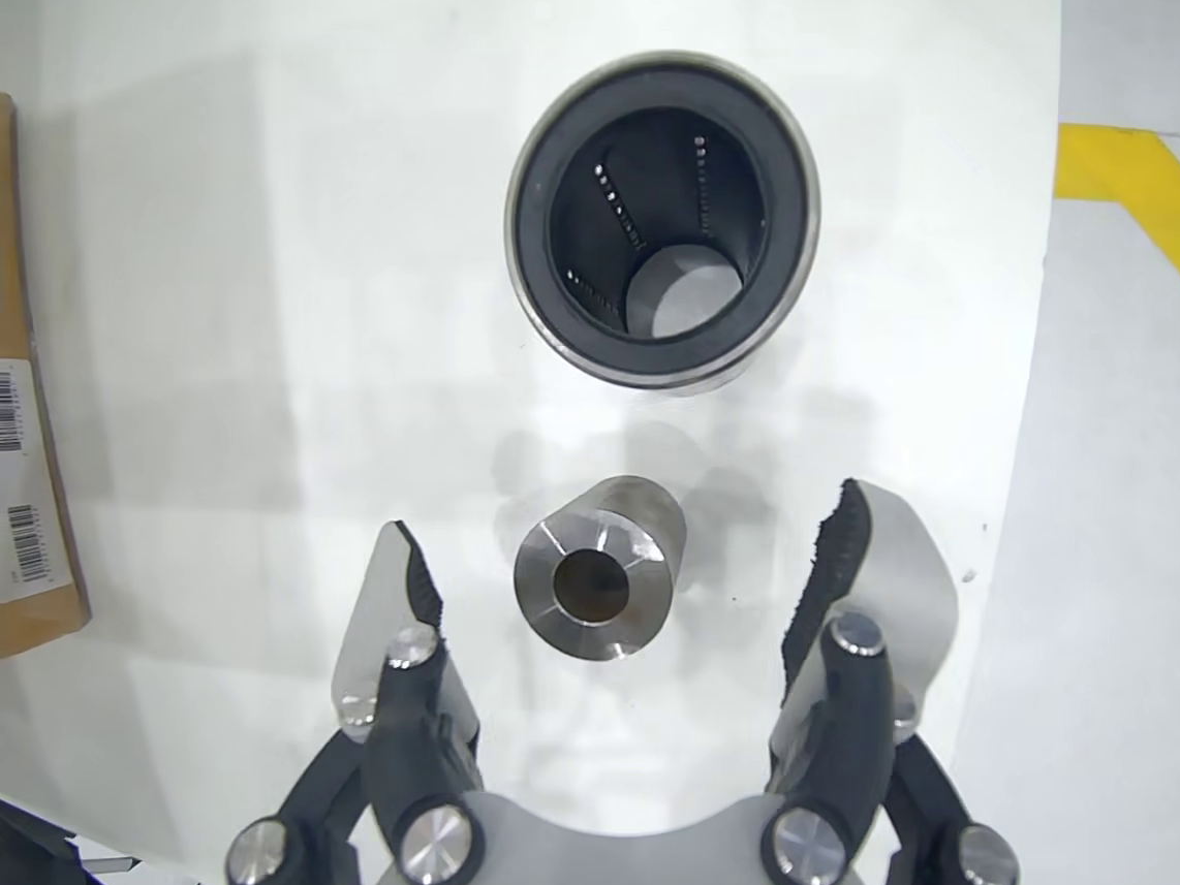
- How wide must the gripper open to fit around the black-lined metal bearing at (x=665, y=225)? Tell me briefly.
- Roughly 1.9 inches.
- i need the depth for the small steel bushing at (x=598, y=588)
Answer in a sentence.
- That's 4.4 inches.
- Compute the depth of the black-lined metal bearing at (x=665, y=225) in camera coordinates. Answer in a sentence.
- It's about 4.8 inches away.
